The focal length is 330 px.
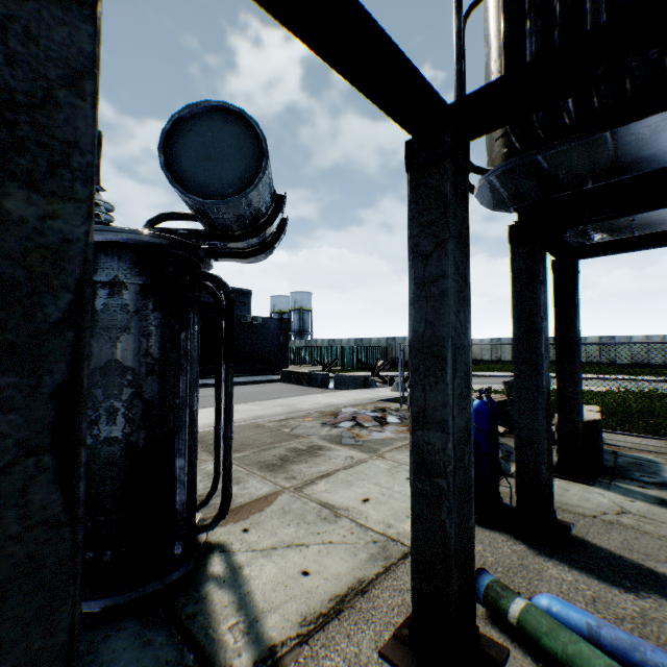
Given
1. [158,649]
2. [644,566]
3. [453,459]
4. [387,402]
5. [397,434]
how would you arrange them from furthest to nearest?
[387,402] → [397,434] → [644,566] → [158,649] → [453,459]

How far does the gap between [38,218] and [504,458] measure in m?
6.92

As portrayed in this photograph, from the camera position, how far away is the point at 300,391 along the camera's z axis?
1742 cm

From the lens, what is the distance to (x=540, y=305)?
3.68 meters

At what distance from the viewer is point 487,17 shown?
12.6ft

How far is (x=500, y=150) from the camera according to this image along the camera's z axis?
11.5 ft

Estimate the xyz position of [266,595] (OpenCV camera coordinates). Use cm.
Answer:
(-55, 214, 272)

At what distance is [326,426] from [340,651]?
6.43m

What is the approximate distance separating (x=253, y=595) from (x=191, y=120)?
3.79m

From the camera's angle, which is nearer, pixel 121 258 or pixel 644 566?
pixel 121 258

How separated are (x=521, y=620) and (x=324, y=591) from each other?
1454mm

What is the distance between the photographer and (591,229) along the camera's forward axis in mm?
4949

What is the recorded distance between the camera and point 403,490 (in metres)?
4.75

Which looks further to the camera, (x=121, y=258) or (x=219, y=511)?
(x=219, y=511)

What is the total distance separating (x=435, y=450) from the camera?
2.12 metres

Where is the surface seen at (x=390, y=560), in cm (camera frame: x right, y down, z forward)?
(54, 216, 318)

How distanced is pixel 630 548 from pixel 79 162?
5.11m

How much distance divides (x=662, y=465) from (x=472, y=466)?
20.1 feet

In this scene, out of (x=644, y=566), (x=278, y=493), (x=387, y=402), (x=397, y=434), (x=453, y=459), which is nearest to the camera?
(x=453, y=459)

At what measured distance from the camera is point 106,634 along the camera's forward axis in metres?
2.35

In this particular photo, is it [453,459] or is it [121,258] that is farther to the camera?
[121,258]

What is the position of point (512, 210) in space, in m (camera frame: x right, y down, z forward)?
(2.28, -1.57, 4.25)

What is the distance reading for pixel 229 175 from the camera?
2551mm
